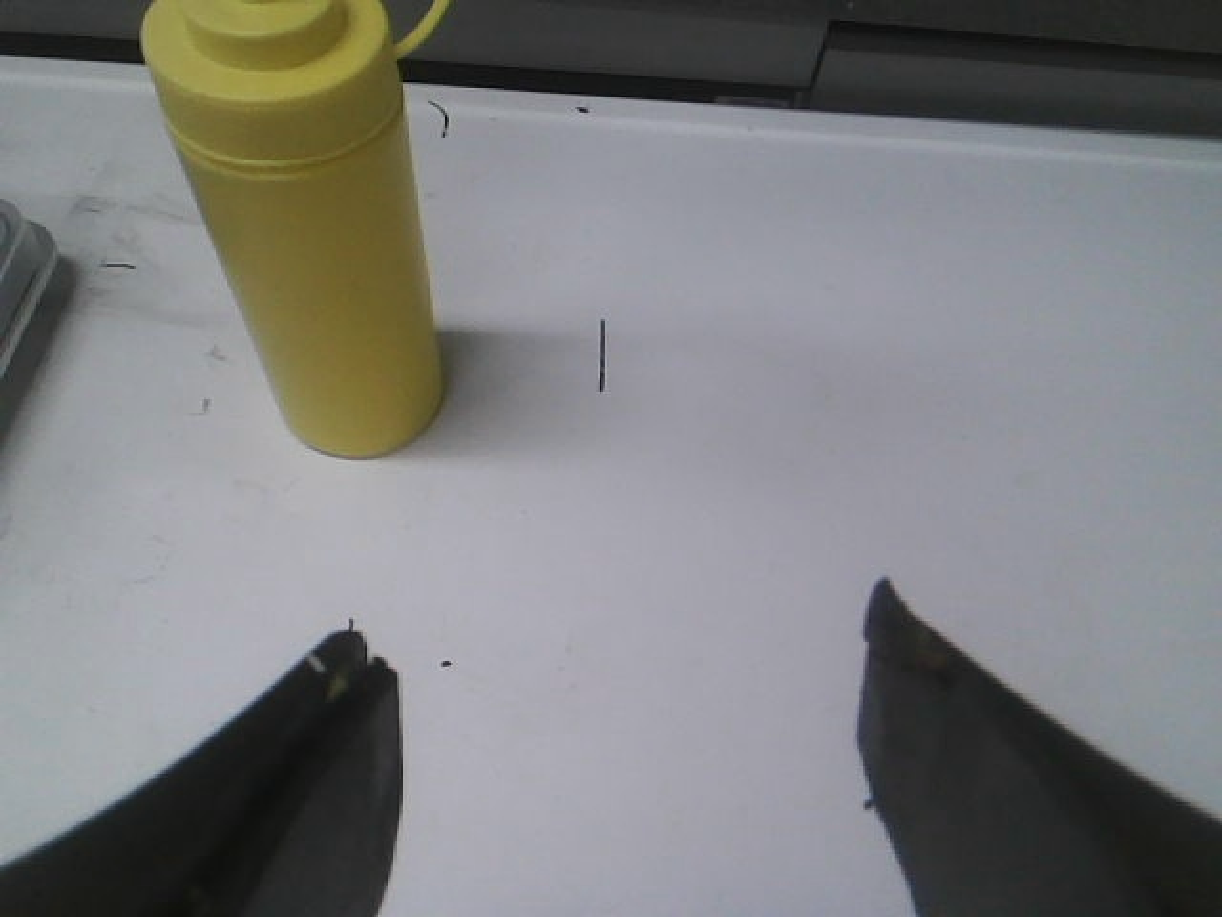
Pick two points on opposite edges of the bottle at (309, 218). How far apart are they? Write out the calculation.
Real size ≈ 5.9 cm
Edges: (212, 239), (415, 196)
Apparent size = √((415 - 212)² + (239 - 196)²) = 208 px
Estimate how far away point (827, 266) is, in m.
0.434
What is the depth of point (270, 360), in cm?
31.8
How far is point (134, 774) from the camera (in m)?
0.292
